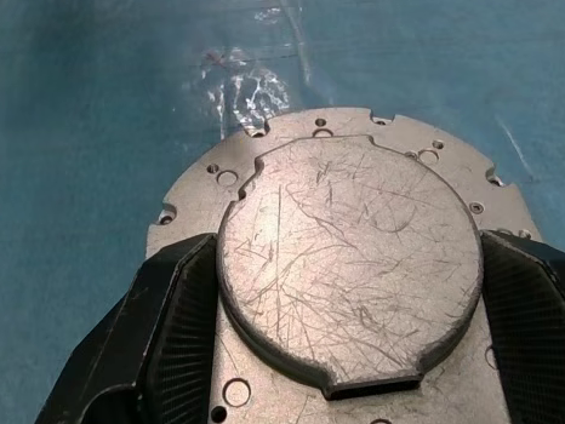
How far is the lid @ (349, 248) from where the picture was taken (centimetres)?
9.6 centimetres

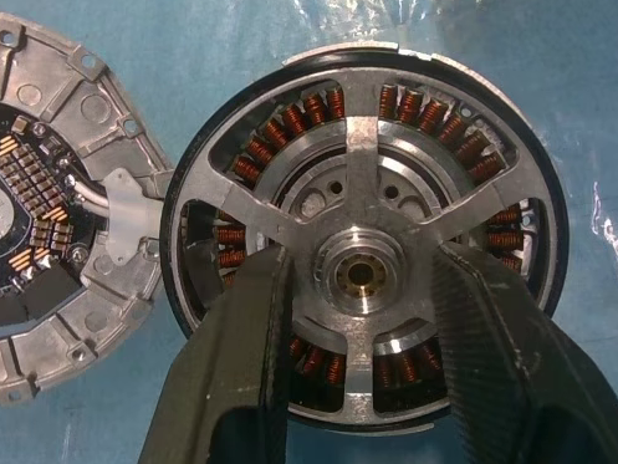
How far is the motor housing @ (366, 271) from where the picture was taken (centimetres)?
10.1 centimetres

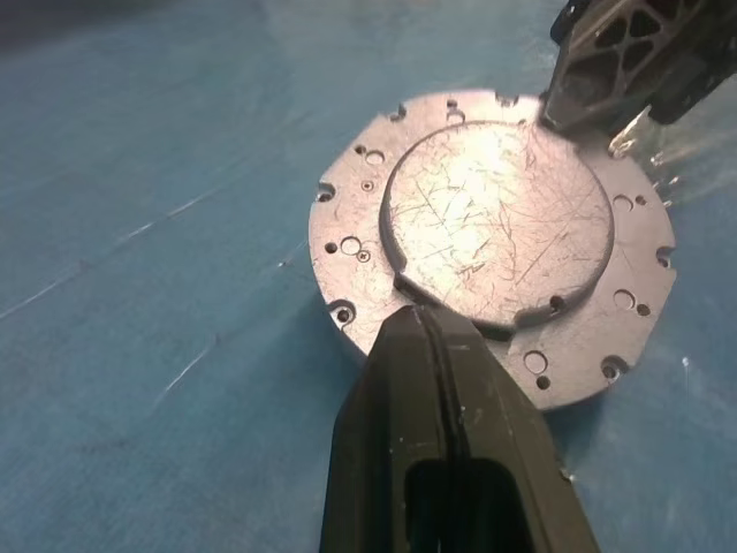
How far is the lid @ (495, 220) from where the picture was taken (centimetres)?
11.4 centimetres

